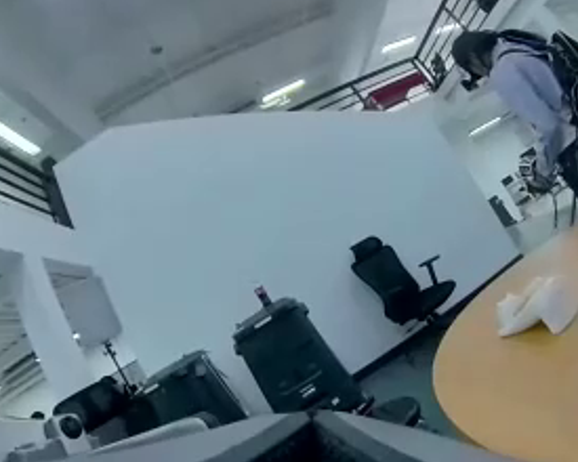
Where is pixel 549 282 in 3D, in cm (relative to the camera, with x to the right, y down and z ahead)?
(40.1, 7.3, 39.3)

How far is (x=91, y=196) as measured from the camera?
2.73m

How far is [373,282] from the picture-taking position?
2.39m

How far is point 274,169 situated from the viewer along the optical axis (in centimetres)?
278.3

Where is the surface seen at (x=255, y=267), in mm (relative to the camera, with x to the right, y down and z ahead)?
(-272, 292, 2537)

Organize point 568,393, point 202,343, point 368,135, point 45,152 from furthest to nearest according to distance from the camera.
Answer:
1. point 45,152
2. point 368,135
3. point 202,343
4. point 568,393

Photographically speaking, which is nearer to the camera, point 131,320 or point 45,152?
point 131,320

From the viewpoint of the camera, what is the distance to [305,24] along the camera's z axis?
4823 millimetres

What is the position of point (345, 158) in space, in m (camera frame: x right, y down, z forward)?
(0.506, -0.663, 2.828)

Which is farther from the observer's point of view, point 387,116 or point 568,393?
point 387,116

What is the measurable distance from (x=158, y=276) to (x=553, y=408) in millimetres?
2658

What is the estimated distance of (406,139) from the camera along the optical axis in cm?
290.7

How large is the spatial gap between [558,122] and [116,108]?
5778 millimetres

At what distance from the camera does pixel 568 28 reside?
219.8cm

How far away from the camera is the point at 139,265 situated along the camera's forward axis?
2.55 metres

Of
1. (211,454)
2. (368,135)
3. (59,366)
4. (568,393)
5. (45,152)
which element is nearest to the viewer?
(211,454)

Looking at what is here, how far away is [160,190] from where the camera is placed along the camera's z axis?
2729mm

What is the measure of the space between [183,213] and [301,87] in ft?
14.06

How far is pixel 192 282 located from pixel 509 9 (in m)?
4.20

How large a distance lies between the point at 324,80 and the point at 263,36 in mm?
1673

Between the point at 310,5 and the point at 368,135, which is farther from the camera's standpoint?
the point at 310,5

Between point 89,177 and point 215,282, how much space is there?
1.62m

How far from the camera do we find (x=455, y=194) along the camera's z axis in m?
2.75
